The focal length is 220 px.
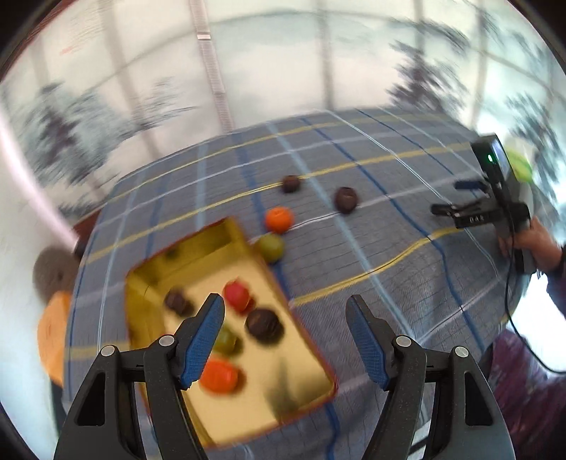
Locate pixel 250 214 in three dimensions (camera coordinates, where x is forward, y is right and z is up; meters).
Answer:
(0.339, -0.052, 0.040)

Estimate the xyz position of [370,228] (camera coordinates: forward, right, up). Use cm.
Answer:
(29.0, 12.2, 1.6)

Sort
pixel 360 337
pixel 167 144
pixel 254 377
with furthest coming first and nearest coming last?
pixel 167 144 > pixel 254 377 > pixel 360 337

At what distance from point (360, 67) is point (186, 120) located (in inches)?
34.07

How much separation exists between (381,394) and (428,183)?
0.361 metres

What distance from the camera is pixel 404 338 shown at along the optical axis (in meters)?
0.072

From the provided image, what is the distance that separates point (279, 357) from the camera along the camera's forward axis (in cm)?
20.0

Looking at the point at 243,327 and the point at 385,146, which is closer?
the point at 243,327

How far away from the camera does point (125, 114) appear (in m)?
0.768

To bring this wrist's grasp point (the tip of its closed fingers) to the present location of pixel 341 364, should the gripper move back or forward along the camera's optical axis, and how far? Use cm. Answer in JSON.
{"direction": "forward", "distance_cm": 5.5}

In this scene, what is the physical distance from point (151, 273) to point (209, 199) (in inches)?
7.04

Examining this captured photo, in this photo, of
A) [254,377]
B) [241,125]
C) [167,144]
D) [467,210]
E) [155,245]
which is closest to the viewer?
[254,377]

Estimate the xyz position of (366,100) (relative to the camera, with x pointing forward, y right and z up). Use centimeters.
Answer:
(86.8, 41.3, 69.4)

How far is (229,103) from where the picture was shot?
2.586 ft

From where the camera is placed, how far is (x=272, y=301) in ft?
0.794

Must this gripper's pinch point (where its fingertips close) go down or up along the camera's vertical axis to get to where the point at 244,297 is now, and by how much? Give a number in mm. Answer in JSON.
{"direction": "down", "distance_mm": 28}

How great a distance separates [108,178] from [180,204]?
109.1cm

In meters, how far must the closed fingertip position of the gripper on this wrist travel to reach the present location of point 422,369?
0.091

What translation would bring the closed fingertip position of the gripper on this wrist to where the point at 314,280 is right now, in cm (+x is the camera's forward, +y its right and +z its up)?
(12.2, 3.6, -1.3)

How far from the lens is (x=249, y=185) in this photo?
15.34 inches

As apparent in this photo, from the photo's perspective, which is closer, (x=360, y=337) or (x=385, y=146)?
(x=360, y=337)

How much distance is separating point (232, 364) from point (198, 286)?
0.113m

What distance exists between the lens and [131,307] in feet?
0.704

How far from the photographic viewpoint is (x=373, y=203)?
31.9 cm

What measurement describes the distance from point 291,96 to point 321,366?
100.6 cm

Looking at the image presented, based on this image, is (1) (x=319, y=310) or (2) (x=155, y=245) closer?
(1) (x=319, y=310)

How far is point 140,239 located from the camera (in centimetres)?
34.4
